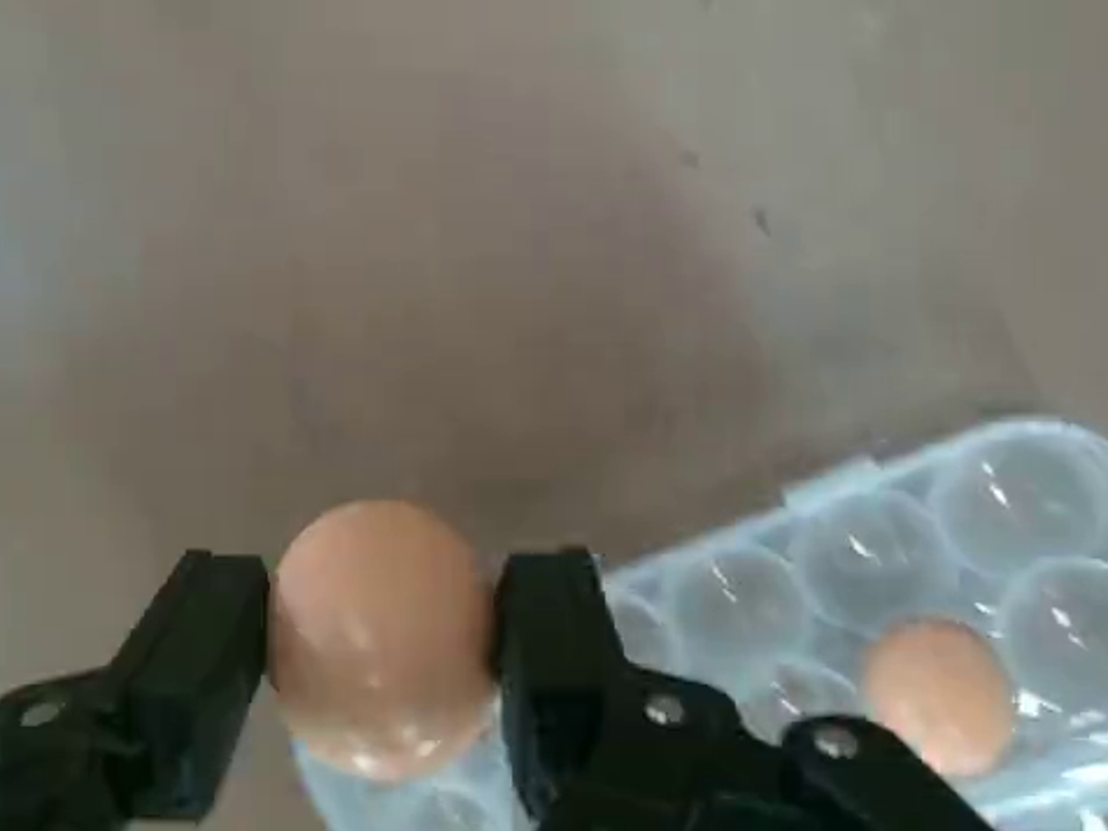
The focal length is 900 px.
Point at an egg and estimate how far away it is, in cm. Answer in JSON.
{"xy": [382, 597], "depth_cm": 12.2}
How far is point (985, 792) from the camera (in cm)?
28.7
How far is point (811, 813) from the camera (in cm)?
8.4
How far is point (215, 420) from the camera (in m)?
0.377
